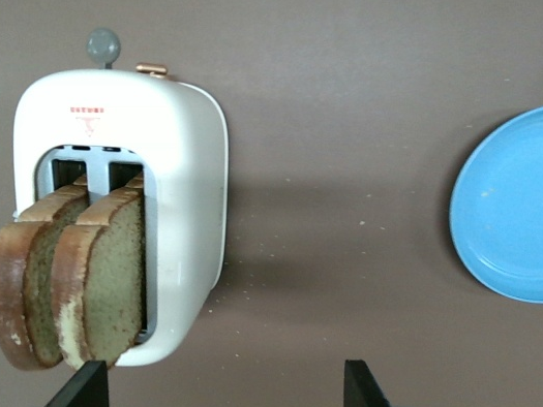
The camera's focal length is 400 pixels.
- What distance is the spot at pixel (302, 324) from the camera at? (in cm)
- approx. 46.0cm
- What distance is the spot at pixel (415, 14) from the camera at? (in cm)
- approx. 39.2cm
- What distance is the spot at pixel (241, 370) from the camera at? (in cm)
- approx. 47.5cm
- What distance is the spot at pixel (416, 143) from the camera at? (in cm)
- approx. 41.5cm
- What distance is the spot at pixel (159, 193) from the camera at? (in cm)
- approx. 26.9cm
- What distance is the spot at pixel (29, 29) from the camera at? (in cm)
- approx. 40.7cm
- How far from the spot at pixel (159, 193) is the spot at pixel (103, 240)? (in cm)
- approx. 5.3cm
